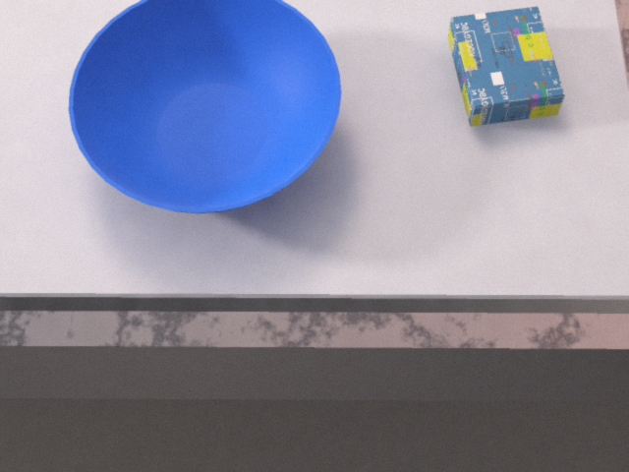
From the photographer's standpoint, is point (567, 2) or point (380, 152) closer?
point (380, 152)

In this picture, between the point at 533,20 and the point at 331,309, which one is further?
the point at 533,20

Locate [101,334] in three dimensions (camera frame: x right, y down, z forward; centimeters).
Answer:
(-27.8, 12.9, 130.8)

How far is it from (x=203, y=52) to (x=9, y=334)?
0.700 m

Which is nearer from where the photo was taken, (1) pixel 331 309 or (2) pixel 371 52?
(1) pixel 331 309

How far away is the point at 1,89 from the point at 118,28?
0.354 feet

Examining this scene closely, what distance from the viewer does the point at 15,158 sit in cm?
72.3

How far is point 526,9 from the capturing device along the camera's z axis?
74.2 cm

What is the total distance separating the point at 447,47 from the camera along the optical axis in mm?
761

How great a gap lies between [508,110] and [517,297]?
0.454ft

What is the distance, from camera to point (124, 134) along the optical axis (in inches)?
28.12

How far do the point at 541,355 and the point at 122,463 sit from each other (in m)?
0.201

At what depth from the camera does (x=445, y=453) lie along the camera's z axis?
432mm

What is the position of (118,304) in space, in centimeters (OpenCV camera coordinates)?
(-13.5, 4.7, 68.9)

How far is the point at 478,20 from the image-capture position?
73.9 centimetres

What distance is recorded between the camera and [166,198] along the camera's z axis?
0.681 meters

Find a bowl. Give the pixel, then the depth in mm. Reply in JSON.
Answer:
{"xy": [204, 101], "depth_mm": 737}

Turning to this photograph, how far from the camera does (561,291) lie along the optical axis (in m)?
0.673
